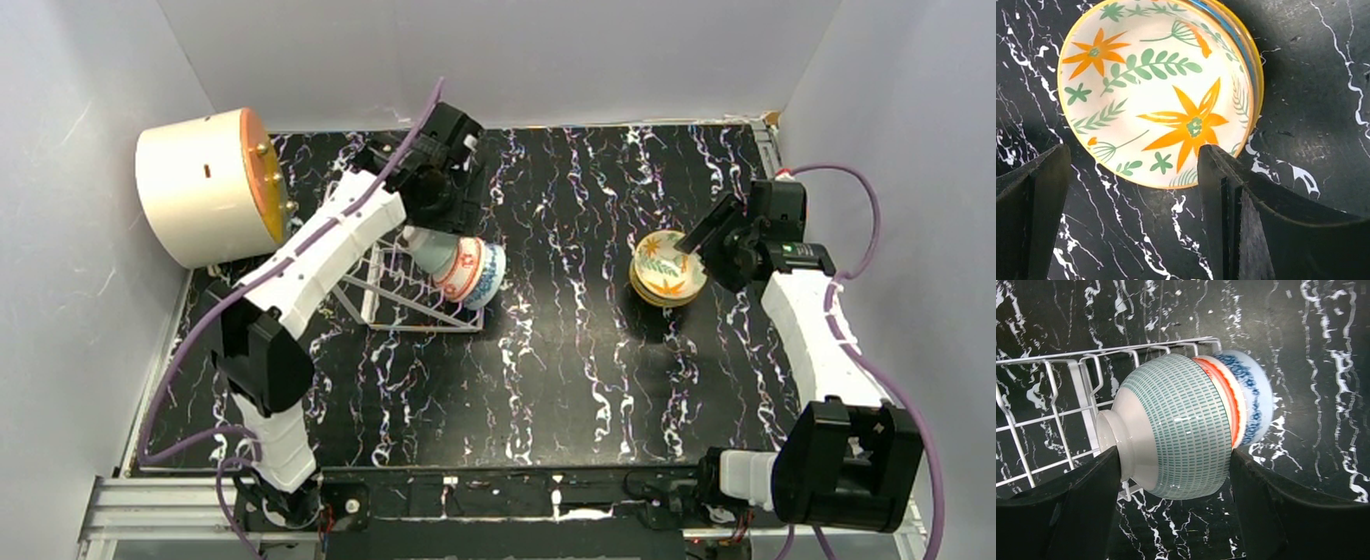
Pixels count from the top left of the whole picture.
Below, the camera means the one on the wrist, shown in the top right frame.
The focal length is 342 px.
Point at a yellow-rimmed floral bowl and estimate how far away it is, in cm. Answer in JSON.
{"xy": [1156, 86], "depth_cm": 24.2}
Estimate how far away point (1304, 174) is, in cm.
25.6
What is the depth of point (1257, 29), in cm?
24.7
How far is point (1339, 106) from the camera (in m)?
0.23
